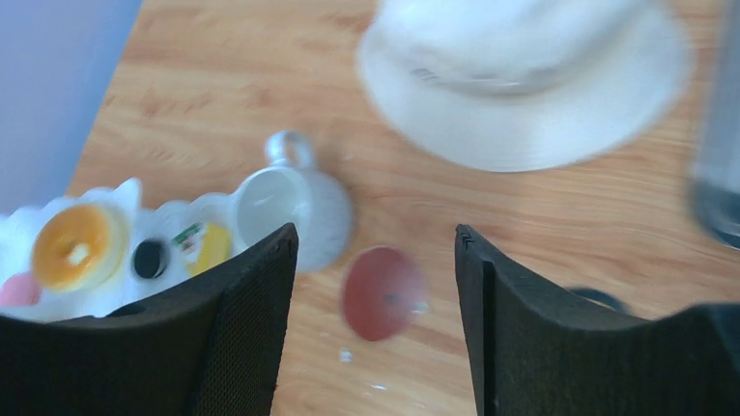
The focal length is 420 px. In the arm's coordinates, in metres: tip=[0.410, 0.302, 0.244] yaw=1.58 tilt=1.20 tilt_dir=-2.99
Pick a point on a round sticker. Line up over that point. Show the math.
Round sticker: pixel (384, 286)
Going straight down, the gripper lands at: (479, 281)
Offset right in the image ≈ -0.087 m
Offset up in the image ≈ -0.002 m
Image right, in the arm's axes = (cos(yaw), sin(yaw)) = (cos(1.58), sin(1.58)) = (-0.009, 1.000)
Image up, in the arm's axes = (-sin(yaw), cos(yaw)) = (-1.000, -0.009)
Move = offset right · image right + offset up · image up = -0.087 · (-0.009, 1.000) + (-0.002) · (-1.000, -0.009) = (0.003, -0.087) m
Goal = tip + move = (0.410, 0.302) + (0.003, -0.087) = (0.413, 0.215) m
Distance to move = √(0.003² + (-0.087)²) = 0.087 m
Lined up already (within 0.02 m)? 0.087 ≥ 0.02, so no
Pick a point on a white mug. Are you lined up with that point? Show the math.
White mug: pixel (288, 193)
Going straight down, the gripper lands at: (479, 281)
Offset right in the image ≈ -0.147 m
Offset up in the image ≈ 0.072 m
Image right, in the arm's axes = (cos(yaw), sin(yaw)) = (cos(1.58), sin(1.58)) = (-0.009, 1.000)
Image up, in the arm's axes = (-sin(yaw), cos(yaw)) = (-1.000, -0.009)
Move = offset right · image right + offset up · image up = -0.147 · (-0.009, 1.000) + 0.072 · (-1.000, -0.009) = (-0.071, -0.148) m
Goal = tip + move = (0.410, 0.302) + (-0.071, -0.148) = (0.339, 0.154) m
Distance to move = √((-0.071)² + (-0.148)²) = 0.164 m
Lined up (within 0.02 m)? 0.164 ≥ 0.02, so no
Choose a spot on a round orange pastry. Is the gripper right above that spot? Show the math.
Round orange pastry: pixel (80, 244)
Going straight down, the gripper lands at: (479, 281)
Offset right in the image ≈ -0.271 m
Offset up in the image ≈ 0.021 m
Image right, in the arm's axes = (cos(yaw), sin(yaw)) = (cos(1.58), sin(1.58)) = (-0.009, 1.000)
Image up, in the arm's axes = (-sin(yaw), cos(yaw)) = (-1.000, -0.009)
Move = offset right · image right + offset up · image up = -0.271 · (-0.009, 1.000) + 0.021 · (-1.000, -0.009) = (-0.019, -0.271) m
Goal = tip + move = (0.410, 0.302) + (-0.019, -0.271) = (0.391, 0.031) m
Distance to move = √((-0.019)² + (-0.271)²) = 0.272 m
Lined up (within 0.02 m)? 0.272 ≥ 0.02, so no
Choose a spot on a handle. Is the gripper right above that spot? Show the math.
Handle: pixel (285, 138)
Going straight down, the gripper lands at: (479, 281)
Offset right in the image ≈ -0.159 m
Offset up in the image ≈ 0.128 m
Image right, in the arm's axes = (cos(yaw), sin(yaw)) = (cos(1.58), sin(1.58)) = (-0.009, 1.000)
Image up, in the arm's axes = (-sin(yaw), cos(yaw)) = (-1.000, -0.009)
Move = offset right · image right + offset up · image up = -0.159 · (-0.009, 1.000) + 0.128 · (-1.000, -0.009) = (-0.127, -0.160) m
Goal = tip + move = (0.410, 0.302) + (-0.127, -0.160) = (0.283, 0.142) m
Distance to move = √((-0.127)² + (-0.160)²) = 0.204 m
Lined up (within 0.02 m)? 0.204 ≥ 0.02, so no
